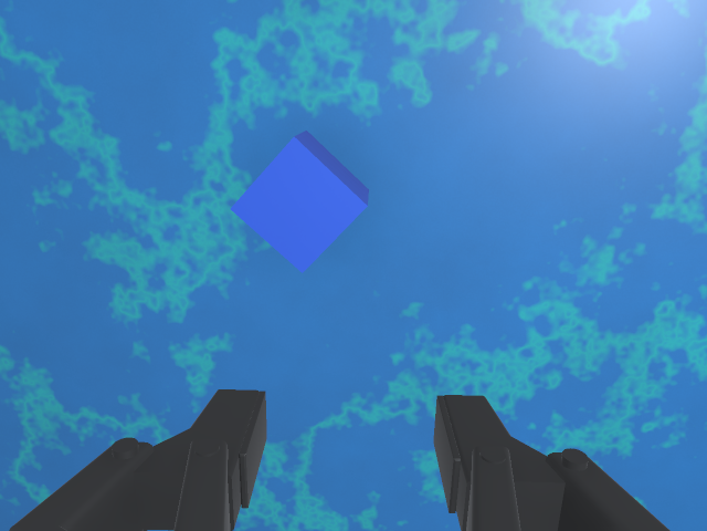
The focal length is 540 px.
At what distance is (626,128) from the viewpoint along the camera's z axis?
0.820 feet

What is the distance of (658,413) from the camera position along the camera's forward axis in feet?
0.962

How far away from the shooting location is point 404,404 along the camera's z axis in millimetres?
298

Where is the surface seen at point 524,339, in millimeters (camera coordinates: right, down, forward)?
(89, 38, 283)

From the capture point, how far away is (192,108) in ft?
0.836

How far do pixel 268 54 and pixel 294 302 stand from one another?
0.397 ft

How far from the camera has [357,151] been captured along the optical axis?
0.258 meters

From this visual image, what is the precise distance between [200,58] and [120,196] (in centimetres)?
7.9

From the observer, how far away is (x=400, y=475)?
0.312 meters

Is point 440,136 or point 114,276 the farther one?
point 114,276

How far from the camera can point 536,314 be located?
27.9 cm

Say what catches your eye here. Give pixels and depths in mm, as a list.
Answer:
- block [302,200]: 224 mm

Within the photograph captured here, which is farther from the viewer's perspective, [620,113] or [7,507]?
[7,507]

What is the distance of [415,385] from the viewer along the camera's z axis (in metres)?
0.294

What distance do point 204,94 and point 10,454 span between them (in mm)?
241

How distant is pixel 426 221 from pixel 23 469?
278mm

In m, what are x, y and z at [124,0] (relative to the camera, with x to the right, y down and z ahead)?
(-0.103, -0.118, 0.242)

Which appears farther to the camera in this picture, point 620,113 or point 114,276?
point 114,276
